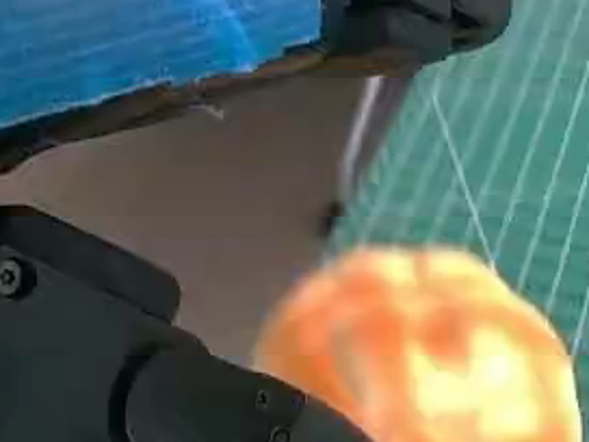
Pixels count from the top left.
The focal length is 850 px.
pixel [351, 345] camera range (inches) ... 6.8
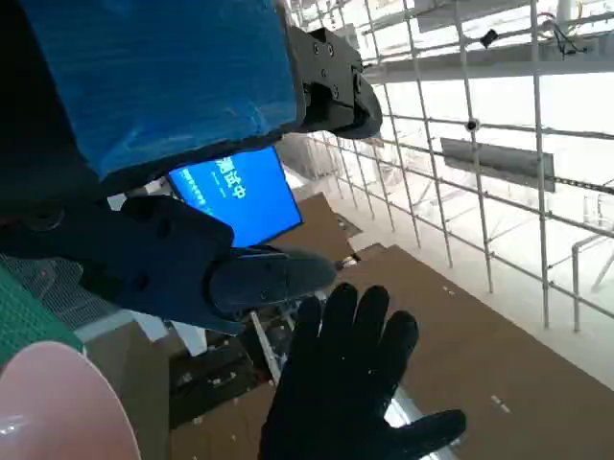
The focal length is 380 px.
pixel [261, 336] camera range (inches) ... 137.7
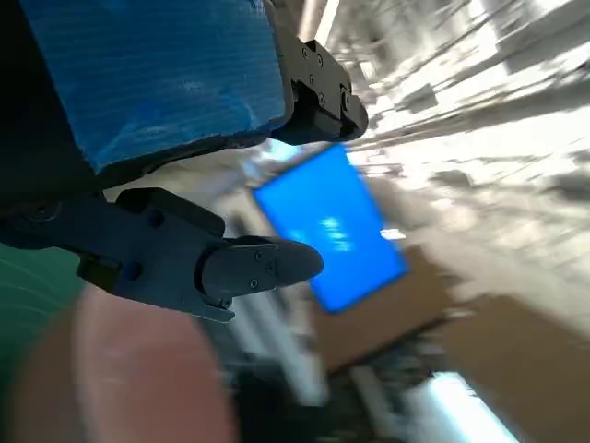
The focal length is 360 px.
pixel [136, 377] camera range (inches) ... 13.5
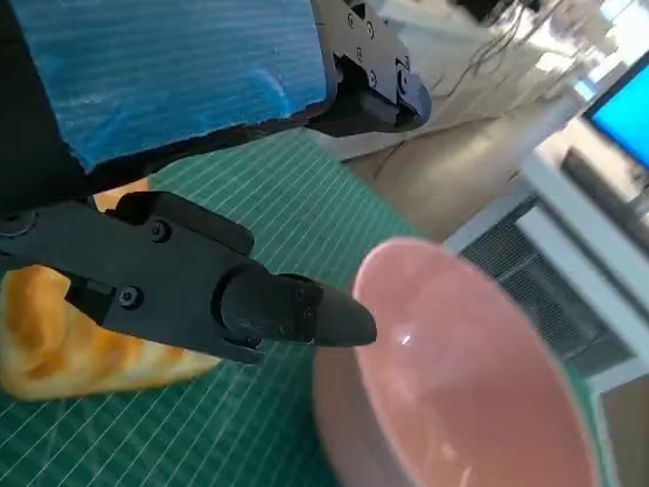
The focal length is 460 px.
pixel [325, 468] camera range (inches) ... 10.9
